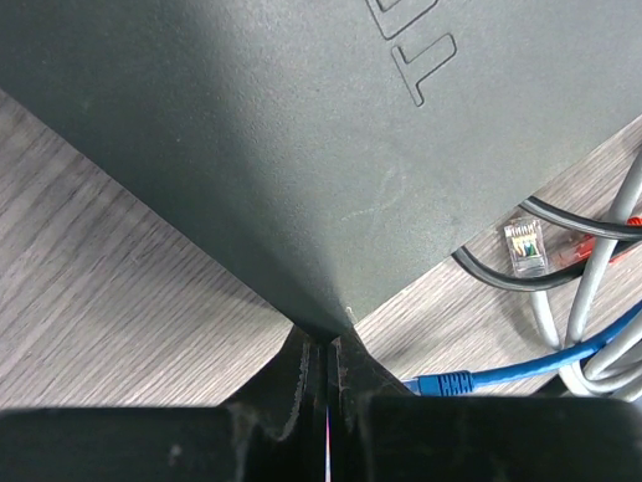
pixel (556, 431) distance to camera ... 32 millimeters
viewer distance to pixel (92, 216) ... 104 millimeters
sensor-to-pixel (363, 391) distance ... 85 millimeters
lens-to-pixel (165, 37) distance ... 67 millimeters
pixel (189, 52) camera depth ... 69 millimeters
